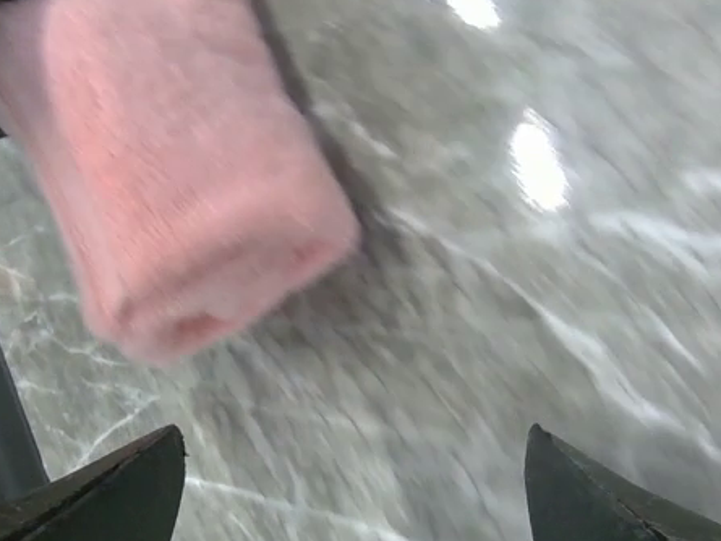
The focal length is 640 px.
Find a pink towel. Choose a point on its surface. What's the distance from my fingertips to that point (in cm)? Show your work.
Where the fingertips would meet: pixel (351, 443), depth ≈ 14.9 cm
Pink towel: pixel (201, 206), depth ≈ 16.4 cm
Ahead = object depth - fingertip depth = 16.4 - 14.9 = 1.5 cm
Right of the fingertips ≈ -3.9 cm
Down from the fingertips ≈ -5.9 cm
Straight-line distance = √(ahead² + right² + down²) = √(1.5² + (-3.9)² + (-5.9)²) = 7.2 cm
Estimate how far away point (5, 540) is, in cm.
8.2
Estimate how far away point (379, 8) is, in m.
0.183
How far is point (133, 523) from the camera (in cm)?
11.9
